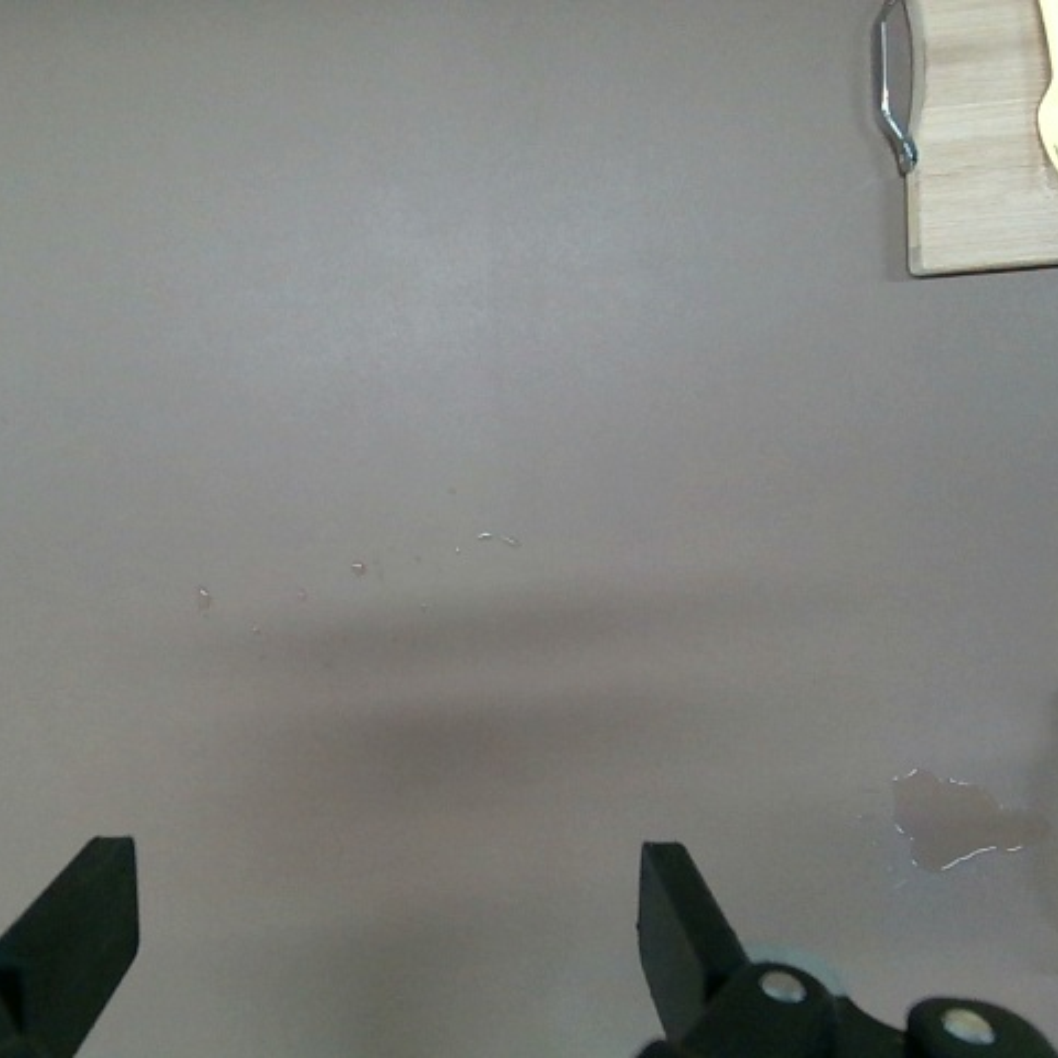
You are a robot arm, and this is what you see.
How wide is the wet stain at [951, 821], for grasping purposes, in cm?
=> Around 5.7 centimeters, I'd say.
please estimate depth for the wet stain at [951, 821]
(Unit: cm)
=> 55.8 centimeters from the camera.
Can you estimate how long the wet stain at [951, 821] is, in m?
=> 0.086 meters end to end.
